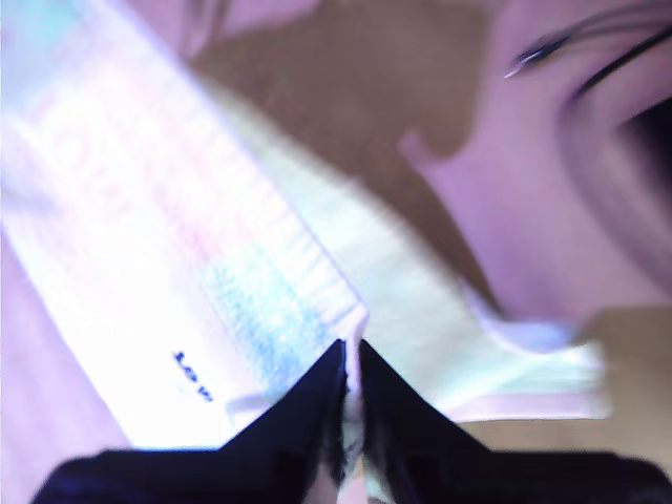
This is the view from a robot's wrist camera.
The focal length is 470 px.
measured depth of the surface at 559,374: 10.1 inches
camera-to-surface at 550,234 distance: 10.5 inches
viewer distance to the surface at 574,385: 10.1 inches
